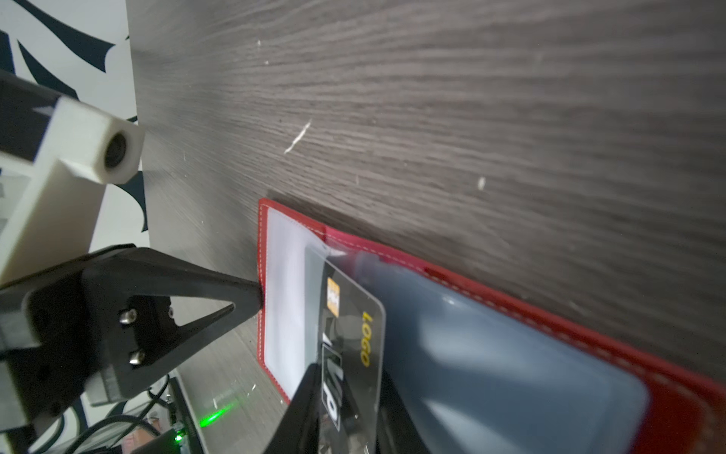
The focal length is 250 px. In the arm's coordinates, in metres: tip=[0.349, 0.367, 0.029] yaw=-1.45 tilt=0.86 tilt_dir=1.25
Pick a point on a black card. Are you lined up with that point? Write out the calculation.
Black card: pixel (349, 429)
Where the gripper would land if it went straight down: (367, 359)
Gap right in the image ≈ 0.015 m (measured in the arm's xy plane; from this camera angle, the point appears left of the landing spot)
Gap up in the image ≈ -0.003 m
Image right, in the arm's axes = (cos(yaw), sin(yaw)) = (cos(-1.45), sin(-1.45)) = (0.121, -0.993)
Image up, in the arm's axes = (-sin(yaw), cos(yaw)) = (0.993, 0.121)
Move = gap right × image right + gap up × image up = 0.015 × (0.121, -0.993) + (-0.003) × (0.993, 0.121) = (-0.001, -0.015) m
Goal = tip + move = (0.349, 0.367) + (-0.001, -0.015) = (0.348, 0.352) m
Length of the move = √((-0.001)² + (-0.015)²) = 0.015 m
Lined up (within 0.02 m)? 0.015 < 0.02, so yes
